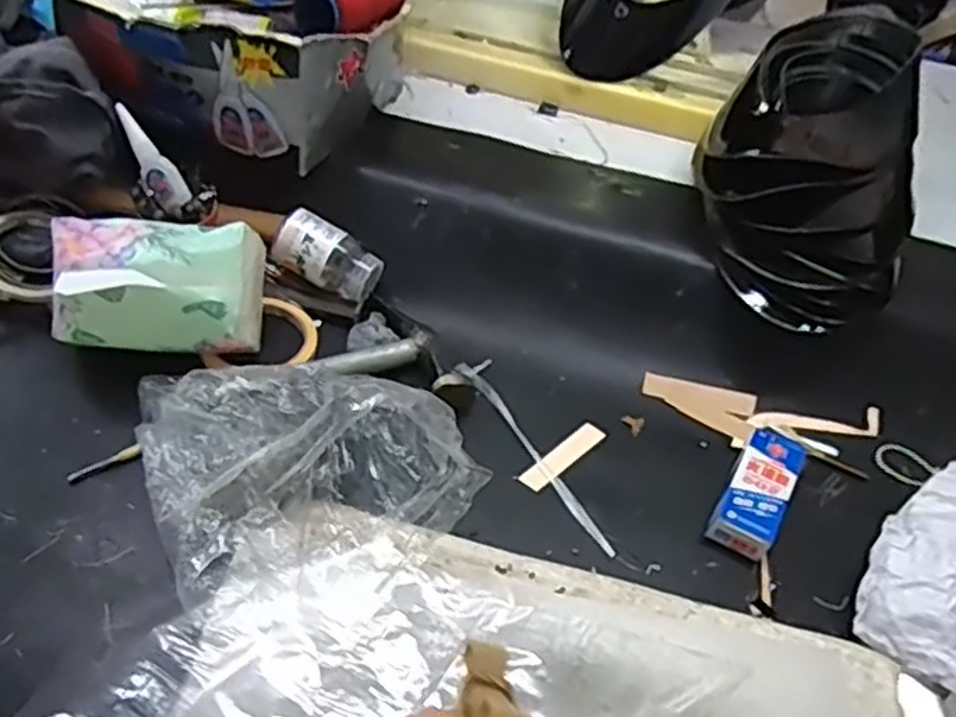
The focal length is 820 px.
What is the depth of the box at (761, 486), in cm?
59.2
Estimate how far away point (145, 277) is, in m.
0.578
